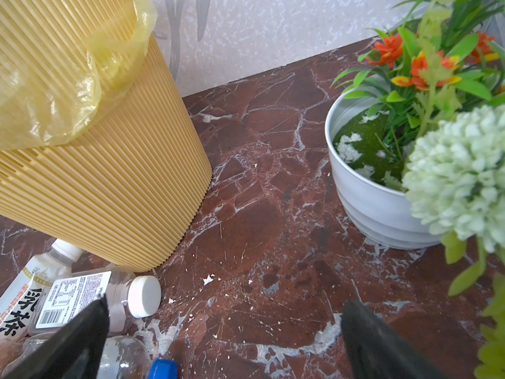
Query: Would the potted plant at (447, 139) survive a crop that discards everything to the left of the gripper?
Result: yes
Query: When the gripper slides sideways to push the potted plant at (447, 139), which side of the gripper trails, left or right, from the camera's view?
Result: left
